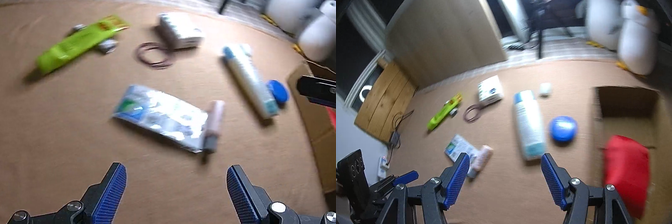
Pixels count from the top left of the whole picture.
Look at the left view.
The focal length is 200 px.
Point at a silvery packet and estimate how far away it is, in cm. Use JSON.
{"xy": [159, 116], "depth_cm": 24.2}
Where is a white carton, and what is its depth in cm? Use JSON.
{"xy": [179, 30], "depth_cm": 31.1}
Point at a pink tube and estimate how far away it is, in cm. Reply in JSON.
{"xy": [214, 126], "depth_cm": 24.4}
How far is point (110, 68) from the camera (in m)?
0.27
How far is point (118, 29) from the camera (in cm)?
28.4
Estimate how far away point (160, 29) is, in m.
0.34
